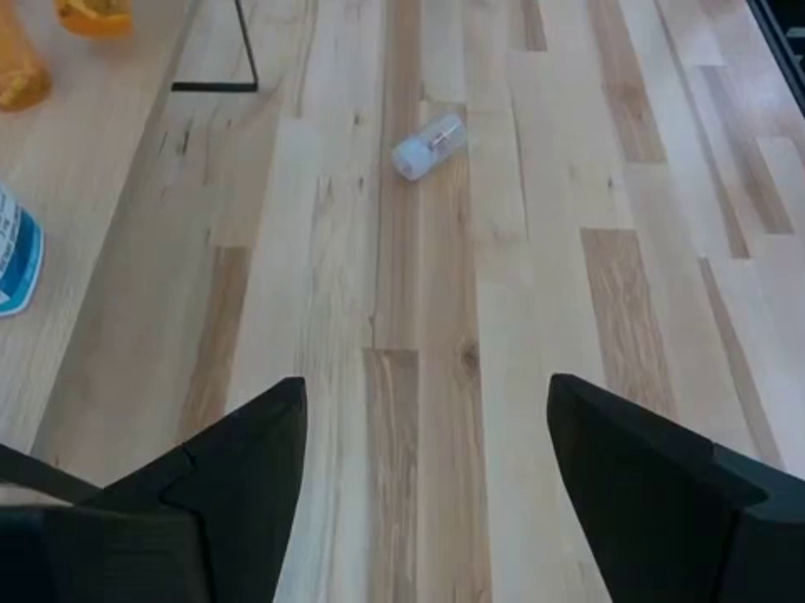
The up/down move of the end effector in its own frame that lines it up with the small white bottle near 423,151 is 23 mm up.
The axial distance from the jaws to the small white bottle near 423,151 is 379 mm.
